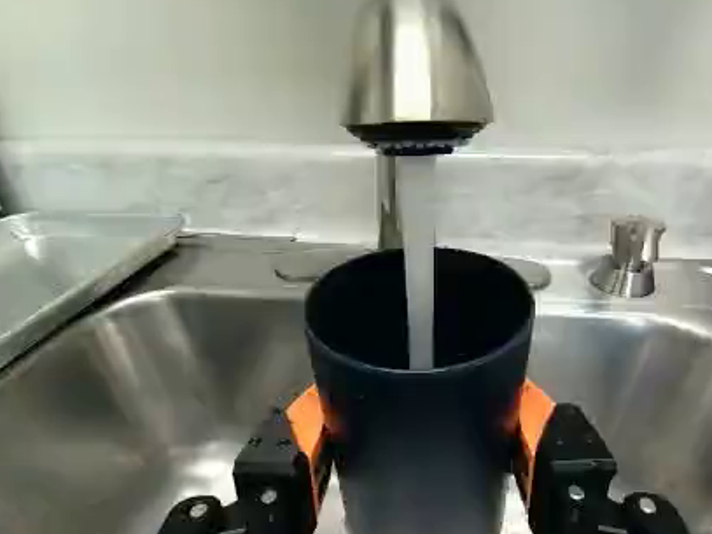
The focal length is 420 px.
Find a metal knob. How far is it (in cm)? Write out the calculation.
Pixel: (630, 259)
Endpoints: (619, 296), (632, 217)
Apparent size = √((632 − 619)² + (296 − 217)²) = 80 px
True size ≈ 6.6 cm
Depth = focal length × true size ÷ apparent size = 420 × 6.6 ÷ 80 = 34.6 cm
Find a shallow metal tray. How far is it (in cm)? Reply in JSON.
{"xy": [9, 307], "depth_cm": 35.9}
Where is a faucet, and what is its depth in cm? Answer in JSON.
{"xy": [418, 62], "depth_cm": 11.9}
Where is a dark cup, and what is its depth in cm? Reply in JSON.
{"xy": [422, 489], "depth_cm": 12.1}
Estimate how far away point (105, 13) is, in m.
0.40
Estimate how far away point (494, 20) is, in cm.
36.6
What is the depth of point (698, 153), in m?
0.39
